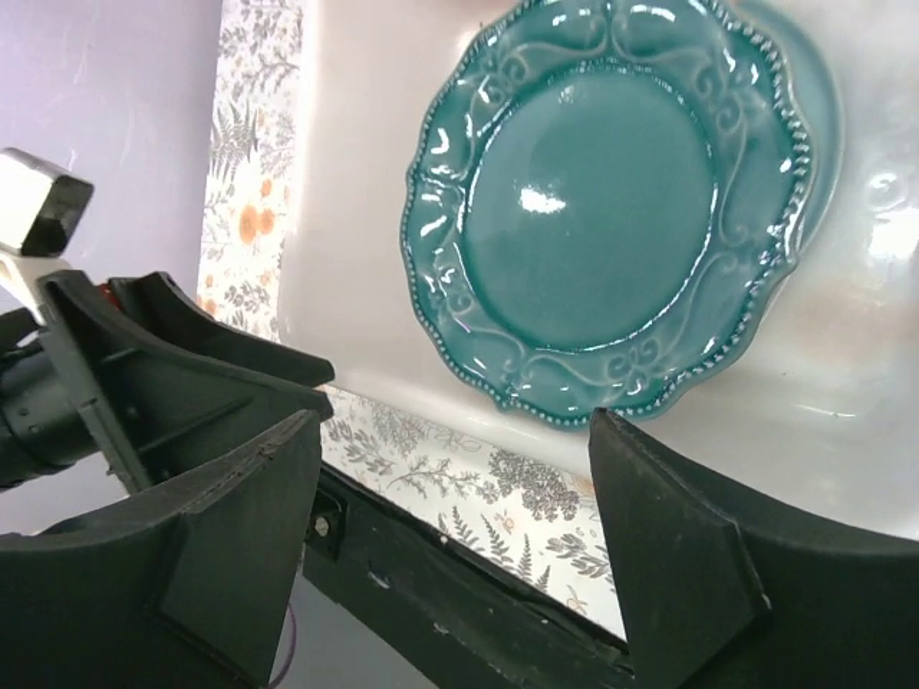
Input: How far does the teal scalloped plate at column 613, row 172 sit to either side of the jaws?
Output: 7.0 cm right, roughly.
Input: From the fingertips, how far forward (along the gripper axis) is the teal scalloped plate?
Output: The teal scalloped plate: 14.4 cm.
